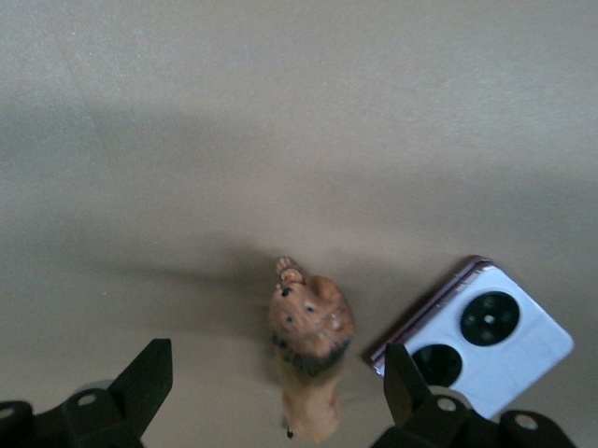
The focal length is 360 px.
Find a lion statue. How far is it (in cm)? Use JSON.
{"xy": [308, 347], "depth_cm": 15.5}
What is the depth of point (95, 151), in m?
0.173
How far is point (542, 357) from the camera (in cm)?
19.3
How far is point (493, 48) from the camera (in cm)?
16.4
